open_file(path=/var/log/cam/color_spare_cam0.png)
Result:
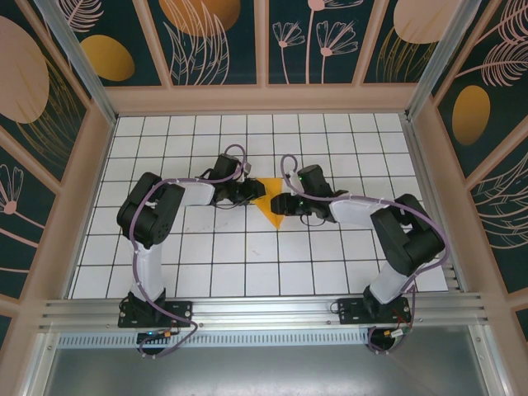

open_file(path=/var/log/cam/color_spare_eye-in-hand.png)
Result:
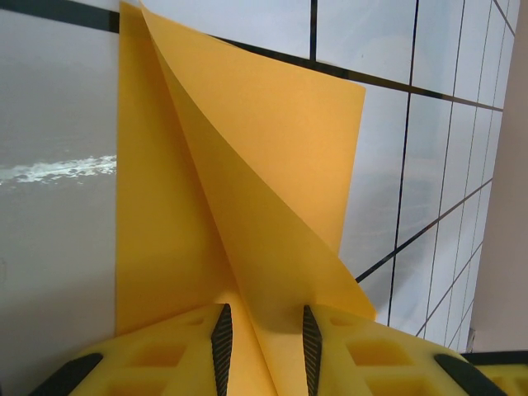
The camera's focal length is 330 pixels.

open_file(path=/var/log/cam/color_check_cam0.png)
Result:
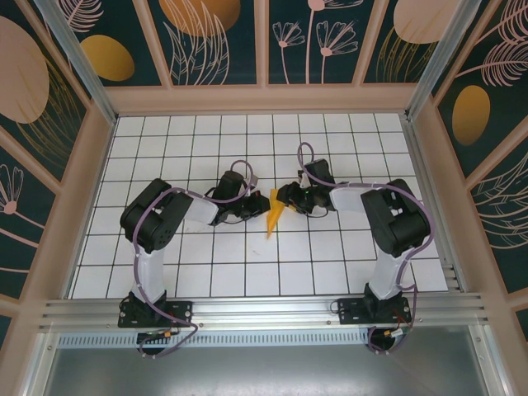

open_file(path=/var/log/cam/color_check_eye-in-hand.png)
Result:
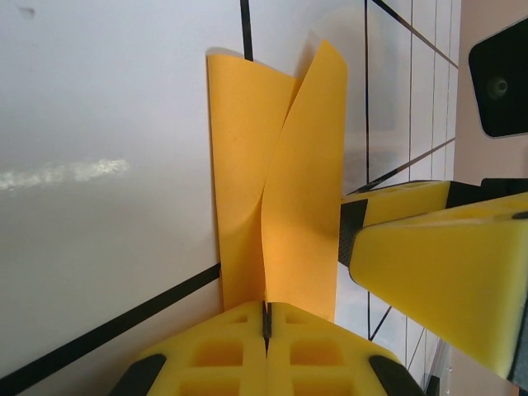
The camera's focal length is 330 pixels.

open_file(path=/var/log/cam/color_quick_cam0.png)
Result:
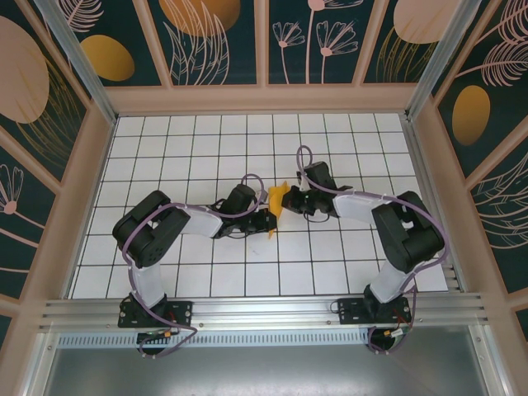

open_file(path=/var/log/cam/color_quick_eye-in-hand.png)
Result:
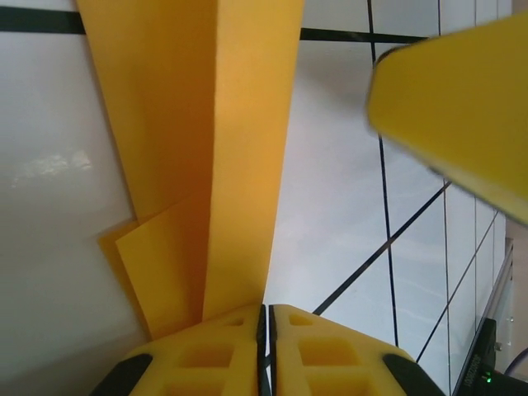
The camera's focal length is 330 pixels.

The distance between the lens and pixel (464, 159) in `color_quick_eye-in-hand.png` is 2.2 in.
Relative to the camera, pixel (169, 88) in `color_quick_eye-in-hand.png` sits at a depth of 2.6 in.
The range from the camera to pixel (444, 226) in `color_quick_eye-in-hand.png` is 9.6 in.
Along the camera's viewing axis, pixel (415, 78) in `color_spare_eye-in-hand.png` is 7.5 in out.
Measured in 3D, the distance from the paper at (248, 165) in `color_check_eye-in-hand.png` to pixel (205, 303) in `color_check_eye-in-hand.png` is 1.5 in.
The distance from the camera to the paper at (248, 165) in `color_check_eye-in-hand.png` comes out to 3.6 in.
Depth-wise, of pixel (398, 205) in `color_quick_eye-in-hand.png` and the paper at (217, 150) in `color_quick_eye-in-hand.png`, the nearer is the paper at (217, 150) in `color_quick_eye-in-hand.png`.
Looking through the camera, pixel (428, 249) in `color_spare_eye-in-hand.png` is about 10.6 in away.
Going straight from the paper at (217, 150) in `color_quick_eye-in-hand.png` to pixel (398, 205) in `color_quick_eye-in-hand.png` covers 5.4 in.
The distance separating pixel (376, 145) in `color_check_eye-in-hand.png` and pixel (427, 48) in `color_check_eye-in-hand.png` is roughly 6.5 in.
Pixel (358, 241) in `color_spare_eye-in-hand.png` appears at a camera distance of 6.5 in.
